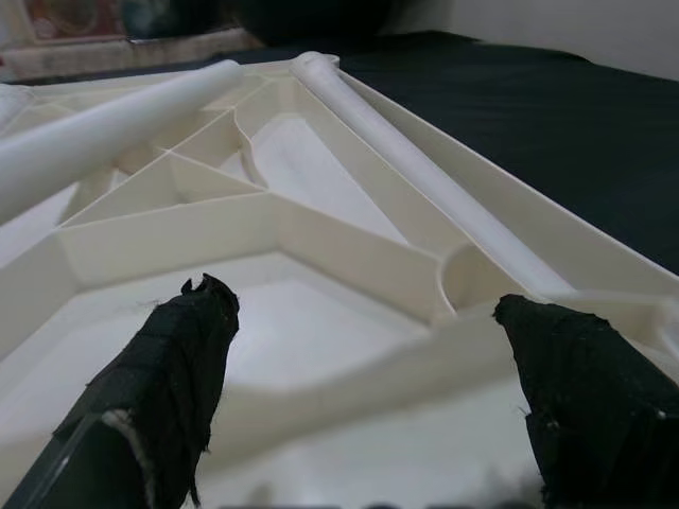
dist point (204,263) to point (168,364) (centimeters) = 17
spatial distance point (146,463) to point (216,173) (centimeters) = 21
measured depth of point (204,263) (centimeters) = 23
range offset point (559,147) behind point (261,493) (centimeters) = 22
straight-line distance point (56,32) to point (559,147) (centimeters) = 99
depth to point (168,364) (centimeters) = 7
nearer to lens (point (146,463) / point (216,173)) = point (146,463)
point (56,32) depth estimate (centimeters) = 87
